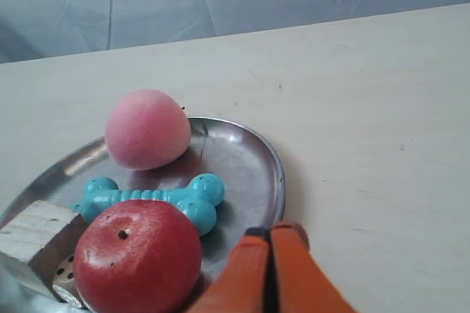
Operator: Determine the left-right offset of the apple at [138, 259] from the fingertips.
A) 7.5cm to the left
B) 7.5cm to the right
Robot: A) 7.5cm to the left
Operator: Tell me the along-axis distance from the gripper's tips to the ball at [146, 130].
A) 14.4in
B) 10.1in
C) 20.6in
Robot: B) 10.1in
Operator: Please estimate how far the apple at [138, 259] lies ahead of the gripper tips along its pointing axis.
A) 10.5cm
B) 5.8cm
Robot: A) 10.5cm
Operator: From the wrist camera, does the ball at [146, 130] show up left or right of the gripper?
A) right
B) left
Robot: B) left
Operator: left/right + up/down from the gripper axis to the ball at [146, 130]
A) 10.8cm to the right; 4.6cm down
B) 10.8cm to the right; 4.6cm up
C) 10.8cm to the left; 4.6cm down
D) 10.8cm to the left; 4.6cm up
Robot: C) 10.8cm to the left; 4.6cm down
